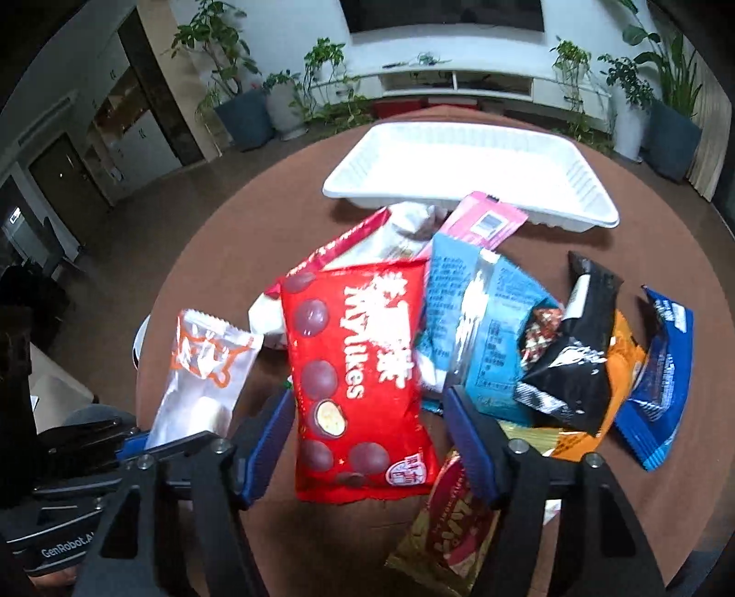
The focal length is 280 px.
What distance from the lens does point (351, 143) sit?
1.279 feet

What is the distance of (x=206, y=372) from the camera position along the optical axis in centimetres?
12.7

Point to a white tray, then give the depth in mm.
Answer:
(460, 156), 298 mm

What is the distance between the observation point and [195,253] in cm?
33.5

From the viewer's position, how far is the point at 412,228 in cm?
21.2

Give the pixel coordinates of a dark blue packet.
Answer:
(662, 381)

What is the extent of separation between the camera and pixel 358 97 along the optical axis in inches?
56.46

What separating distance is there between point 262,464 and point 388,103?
6.843 ft

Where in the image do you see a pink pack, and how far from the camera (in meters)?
(483, 221), 0.172 meters

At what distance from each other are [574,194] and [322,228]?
278 millimetres

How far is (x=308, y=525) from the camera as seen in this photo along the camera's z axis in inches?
5.44

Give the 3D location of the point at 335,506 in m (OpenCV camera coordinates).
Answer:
(-0.020, 0.112, 0.142)

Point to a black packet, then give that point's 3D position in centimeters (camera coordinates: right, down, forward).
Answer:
(574, 358), at (10.1, 2.0, 11.1)

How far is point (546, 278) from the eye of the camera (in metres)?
0.192

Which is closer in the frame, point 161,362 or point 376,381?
point 376,381

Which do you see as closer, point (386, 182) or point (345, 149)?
point (386, 182)

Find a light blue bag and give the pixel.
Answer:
(486, 323)

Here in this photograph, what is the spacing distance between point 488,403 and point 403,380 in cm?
4.4

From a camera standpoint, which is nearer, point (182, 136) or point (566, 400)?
point (566, 400)

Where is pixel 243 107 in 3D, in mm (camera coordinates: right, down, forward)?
(-969, -1628, 1545)

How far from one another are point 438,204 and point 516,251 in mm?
77

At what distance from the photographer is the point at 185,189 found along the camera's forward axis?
191.9 centimetres

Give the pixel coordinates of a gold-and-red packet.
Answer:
[450, 537]
